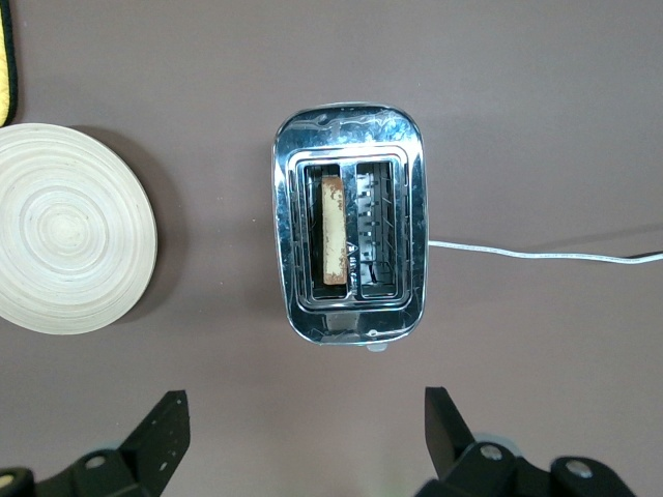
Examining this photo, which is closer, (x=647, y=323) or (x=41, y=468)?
(x=647, y=323)

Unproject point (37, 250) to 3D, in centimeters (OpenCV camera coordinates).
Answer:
(-44.4, 0.0, 59.5)

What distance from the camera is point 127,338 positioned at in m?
0.636

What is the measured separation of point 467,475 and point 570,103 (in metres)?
0.594

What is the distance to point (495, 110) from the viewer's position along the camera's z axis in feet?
1.803

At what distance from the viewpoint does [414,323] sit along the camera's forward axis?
430 millimetres

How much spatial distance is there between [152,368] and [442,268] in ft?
1.593

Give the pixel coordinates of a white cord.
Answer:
(539, 255)

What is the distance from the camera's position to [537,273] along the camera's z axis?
59.3 centimetres

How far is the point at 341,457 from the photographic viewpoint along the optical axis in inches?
26.21

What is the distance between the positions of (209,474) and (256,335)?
0.271 meters

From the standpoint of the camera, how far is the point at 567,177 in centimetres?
56.5

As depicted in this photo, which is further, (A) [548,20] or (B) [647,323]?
(B) [647,323]

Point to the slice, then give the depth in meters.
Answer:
(332, 230), 0.382 meters

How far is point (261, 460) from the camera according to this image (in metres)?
0.671

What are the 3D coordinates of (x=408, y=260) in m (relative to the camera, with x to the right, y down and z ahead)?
(0.078, 0.011, 0.417)

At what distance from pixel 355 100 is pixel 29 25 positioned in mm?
459

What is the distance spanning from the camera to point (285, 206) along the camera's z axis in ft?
1.330
